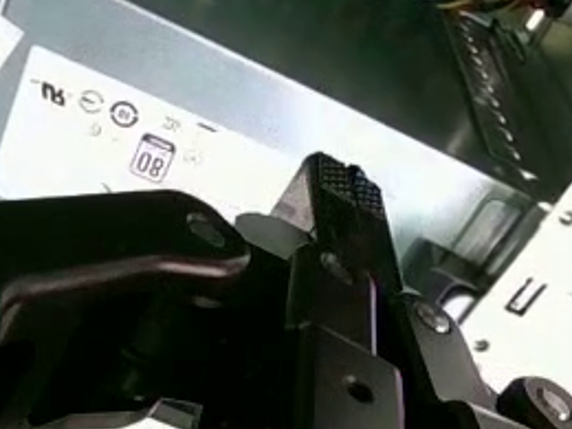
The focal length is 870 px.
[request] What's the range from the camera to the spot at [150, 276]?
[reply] around 104 millimeters
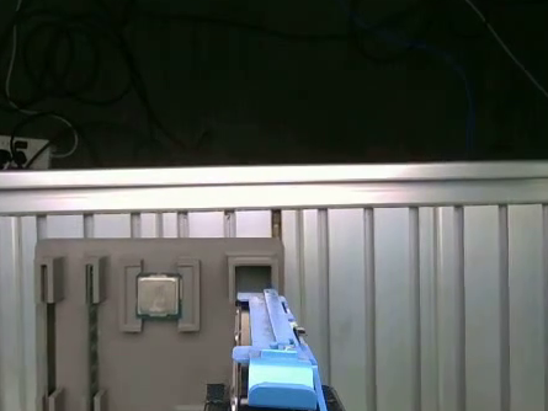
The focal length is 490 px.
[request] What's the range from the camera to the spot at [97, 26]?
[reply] around 1201 millimeters
